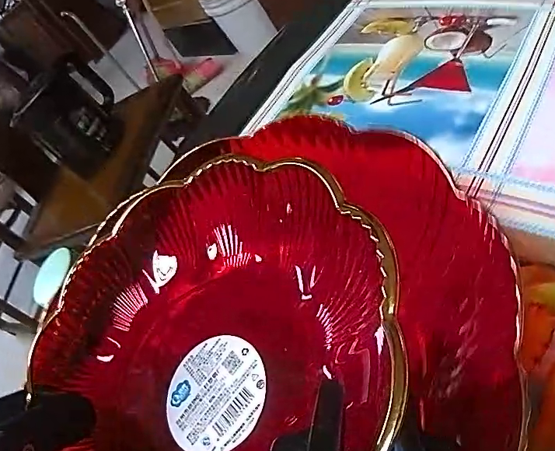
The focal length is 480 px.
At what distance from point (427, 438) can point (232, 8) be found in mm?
1911

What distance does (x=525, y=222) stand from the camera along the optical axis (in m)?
0.16

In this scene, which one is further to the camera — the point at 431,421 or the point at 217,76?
the point at 217,76

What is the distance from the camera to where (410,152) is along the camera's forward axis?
0.15 meters

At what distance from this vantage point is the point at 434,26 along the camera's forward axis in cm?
25.9

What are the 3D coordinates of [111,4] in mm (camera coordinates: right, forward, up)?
(-1414, 3485, 1820)

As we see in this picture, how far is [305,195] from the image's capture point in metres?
0.16

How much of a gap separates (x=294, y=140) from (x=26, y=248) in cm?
102.7

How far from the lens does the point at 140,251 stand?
0.648 feet

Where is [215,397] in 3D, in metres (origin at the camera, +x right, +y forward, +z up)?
(-0.023, 0.162, -0.060)

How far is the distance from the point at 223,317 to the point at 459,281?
9.3 centimetres

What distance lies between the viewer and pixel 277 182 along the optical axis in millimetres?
164

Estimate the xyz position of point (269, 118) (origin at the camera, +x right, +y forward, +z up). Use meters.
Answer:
(-0.006, 0.281, 0.063)

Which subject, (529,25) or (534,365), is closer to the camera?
(534,365)

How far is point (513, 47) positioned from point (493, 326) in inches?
6.99

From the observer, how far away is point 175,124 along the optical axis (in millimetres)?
1118

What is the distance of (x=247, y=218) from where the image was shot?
0.18 m

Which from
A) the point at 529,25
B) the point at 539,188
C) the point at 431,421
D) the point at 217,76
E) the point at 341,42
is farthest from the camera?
the point at 217,76

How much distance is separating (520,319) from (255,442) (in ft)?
0.30

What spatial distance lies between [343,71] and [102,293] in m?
0.18

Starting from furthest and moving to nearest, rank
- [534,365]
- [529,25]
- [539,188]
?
[529,25], [539,188], [534,365]

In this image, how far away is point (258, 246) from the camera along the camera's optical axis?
0.580ft

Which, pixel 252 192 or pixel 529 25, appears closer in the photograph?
pixel 252 192
